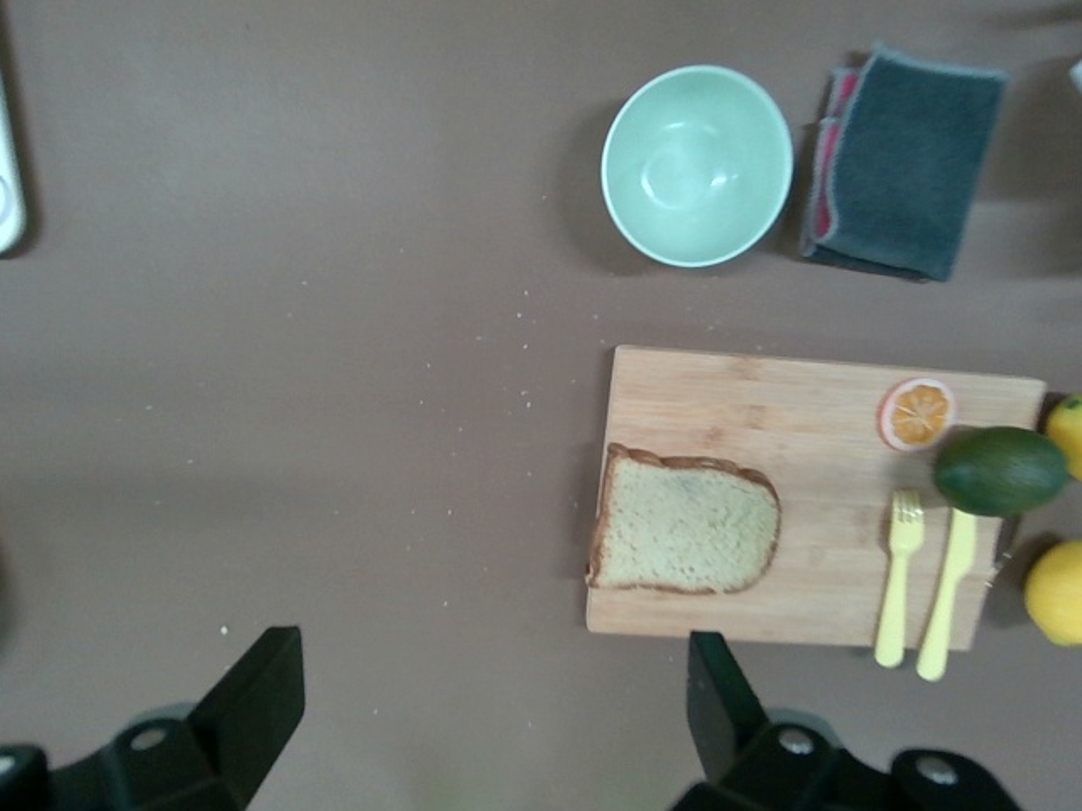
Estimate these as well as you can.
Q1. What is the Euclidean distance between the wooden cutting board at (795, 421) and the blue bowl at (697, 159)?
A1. 20.6cm

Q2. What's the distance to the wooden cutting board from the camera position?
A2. 49.6cm

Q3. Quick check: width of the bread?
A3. 14.1cm

